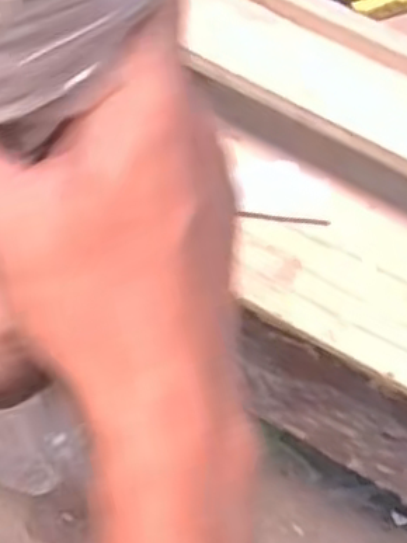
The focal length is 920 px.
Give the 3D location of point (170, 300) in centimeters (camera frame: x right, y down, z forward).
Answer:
(-0.9, 0.8, 26.7)

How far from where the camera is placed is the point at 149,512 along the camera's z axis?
259 mm

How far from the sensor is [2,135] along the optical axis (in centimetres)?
26.8

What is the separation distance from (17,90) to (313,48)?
1.380 ft

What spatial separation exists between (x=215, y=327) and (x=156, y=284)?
0.027 metres

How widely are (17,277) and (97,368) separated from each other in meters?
0.035

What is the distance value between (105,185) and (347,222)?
45.5 cm

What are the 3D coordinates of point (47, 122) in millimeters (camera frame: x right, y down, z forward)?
(-44, -42, 261)

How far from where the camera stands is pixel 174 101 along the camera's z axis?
26.3cm

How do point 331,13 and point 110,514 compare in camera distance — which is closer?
point 110,514

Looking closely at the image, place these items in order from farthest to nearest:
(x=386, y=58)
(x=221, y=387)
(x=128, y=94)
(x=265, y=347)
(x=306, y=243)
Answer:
(x=265, y=347) > (x=306, y=243) > (x=386, y=58) > (x=221, y=387) > (x=128, y=94)

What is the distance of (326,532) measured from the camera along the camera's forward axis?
1.368m

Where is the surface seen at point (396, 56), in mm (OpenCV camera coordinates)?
(135, -150, 631)

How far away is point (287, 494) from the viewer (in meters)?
1.382

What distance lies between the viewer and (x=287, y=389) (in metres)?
0.849

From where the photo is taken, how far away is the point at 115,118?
258 millimetres

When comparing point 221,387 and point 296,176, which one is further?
point 296,176

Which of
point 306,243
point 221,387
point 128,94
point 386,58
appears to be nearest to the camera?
point 128,94

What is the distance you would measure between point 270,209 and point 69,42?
1.516ft

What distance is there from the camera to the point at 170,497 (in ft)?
0.848

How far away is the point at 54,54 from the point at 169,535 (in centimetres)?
13.3

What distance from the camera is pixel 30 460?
103.9 centimetres

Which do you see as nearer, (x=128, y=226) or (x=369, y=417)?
(x=128, y=226)
